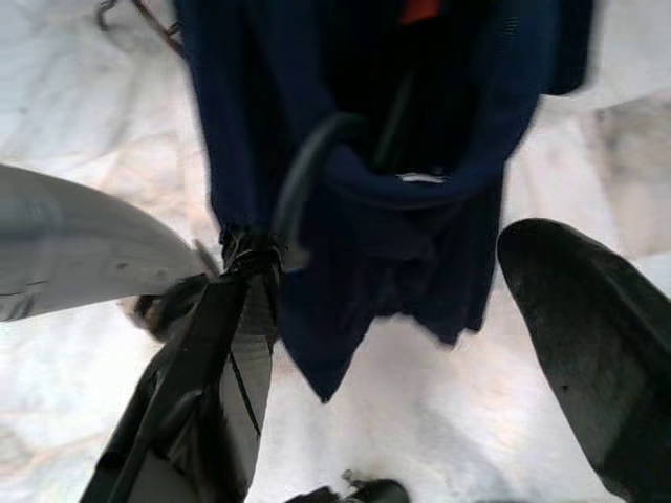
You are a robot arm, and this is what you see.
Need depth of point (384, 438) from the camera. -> 65.6 cm
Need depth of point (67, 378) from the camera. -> 84.3 cm
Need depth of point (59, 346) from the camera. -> 87.4 cm
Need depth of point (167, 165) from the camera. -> 96.0 cm
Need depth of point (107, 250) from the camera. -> 28.7 cm
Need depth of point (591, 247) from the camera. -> 7.8 cm
